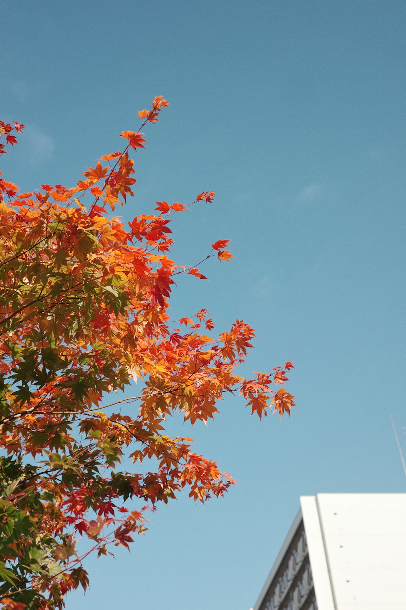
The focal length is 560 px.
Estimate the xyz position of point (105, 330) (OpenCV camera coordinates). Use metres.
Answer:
(-0.71, 0.19, 4.09)

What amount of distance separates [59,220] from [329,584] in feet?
122

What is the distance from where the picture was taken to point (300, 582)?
3778 cm

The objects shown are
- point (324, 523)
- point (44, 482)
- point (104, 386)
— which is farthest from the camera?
point (324, 523)

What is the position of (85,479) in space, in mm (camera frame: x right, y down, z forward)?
(-908, 1351, 4316)

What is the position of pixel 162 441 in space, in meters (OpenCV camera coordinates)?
(-0.34, 1.12, 4.59)

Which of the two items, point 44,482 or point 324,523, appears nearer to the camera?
point 44,482

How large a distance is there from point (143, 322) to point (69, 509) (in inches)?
82.7

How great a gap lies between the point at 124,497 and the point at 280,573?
142ft

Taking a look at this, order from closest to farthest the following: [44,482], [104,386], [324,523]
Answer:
[44,482] → [104,386] → [324,523]

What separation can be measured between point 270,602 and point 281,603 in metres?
3.80

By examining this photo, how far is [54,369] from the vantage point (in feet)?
13.6

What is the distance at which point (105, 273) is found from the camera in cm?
362

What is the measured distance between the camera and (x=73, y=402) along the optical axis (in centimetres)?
423

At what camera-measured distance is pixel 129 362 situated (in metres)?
4.29

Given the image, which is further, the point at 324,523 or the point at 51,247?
the point at 324,523

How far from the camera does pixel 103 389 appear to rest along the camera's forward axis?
4.14 m

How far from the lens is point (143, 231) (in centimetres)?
398

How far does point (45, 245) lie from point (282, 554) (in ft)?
143

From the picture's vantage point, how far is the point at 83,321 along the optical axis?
3.96 meters

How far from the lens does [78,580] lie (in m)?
4.40

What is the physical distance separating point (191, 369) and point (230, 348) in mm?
452

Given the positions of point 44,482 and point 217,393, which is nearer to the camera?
point 44,482
